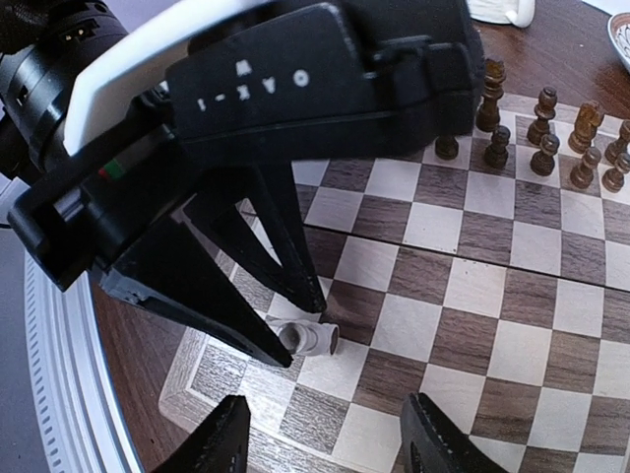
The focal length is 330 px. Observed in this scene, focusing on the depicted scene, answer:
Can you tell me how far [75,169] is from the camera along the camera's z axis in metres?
0.067

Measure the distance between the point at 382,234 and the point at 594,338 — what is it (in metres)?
0.134

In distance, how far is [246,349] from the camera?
12.2 centimetres

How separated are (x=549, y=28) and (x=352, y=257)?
1.203 feet

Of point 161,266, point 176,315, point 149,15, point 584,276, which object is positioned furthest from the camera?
point 149,15

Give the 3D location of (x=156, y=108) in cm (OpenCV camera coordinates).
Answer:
(-4.8, -3.7, 8.6)

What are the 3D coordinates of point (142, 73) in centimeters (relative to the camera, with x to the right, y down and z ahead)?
(-3.6, -3.2, 5.5)

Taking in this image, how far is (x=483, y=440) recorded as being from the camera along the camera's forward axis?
124 millimetres

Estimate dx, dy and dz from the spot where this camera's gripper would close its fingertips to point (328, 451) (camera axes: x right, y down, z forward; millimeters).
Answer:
(2, 53, 50)

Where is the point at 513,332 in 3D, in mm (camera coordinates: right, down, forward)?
(97, 49, 143)

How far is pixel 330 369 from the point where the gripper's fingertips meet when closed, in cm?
7.1

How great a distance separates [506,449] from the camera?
0.118 meters

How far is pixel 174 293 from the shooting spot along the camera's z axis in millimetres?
85

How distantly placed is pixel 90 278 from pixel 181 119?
0.310 metres

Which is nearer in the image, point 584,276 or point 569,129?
point 584,276

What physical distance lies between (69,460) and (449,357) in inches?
12.49

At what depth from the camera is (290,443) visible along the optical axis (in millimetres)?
148

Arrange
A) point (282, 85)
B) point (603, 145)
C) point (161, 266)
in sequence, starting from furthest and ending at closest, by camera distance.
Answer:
point (603, 145) > point (161, 266) > point (282, 85)

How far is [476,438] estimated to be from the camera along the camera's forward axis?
12.6 centimetres

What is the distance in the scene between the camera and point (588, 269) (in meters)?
0.142

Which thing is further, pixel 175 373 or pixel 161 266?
pixel 175 373

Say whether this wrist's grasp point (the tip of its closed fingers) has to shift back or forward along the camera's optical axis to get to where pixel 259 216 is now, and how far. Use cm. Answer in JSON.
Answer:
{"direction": "forward", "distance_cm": 2.9}

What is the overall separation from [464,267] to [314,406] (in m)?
0.106

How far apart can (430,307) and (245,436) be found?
4.32 inches

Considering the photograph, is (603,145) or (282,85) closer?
(282,85)

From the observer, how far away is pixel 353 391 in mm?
153

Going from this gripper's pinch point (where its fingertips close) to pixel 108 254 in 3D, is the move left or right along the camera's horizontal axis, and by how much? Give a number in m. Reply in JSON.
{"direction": "left", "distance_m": 0.057}
